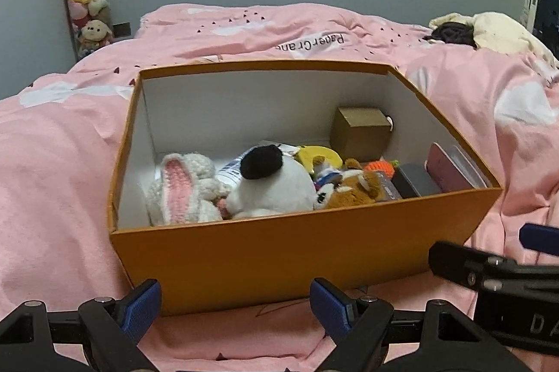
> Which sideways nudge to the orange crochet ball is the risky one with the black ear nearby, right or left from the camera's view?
left
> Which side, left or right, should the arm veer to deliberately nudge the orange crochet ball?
right
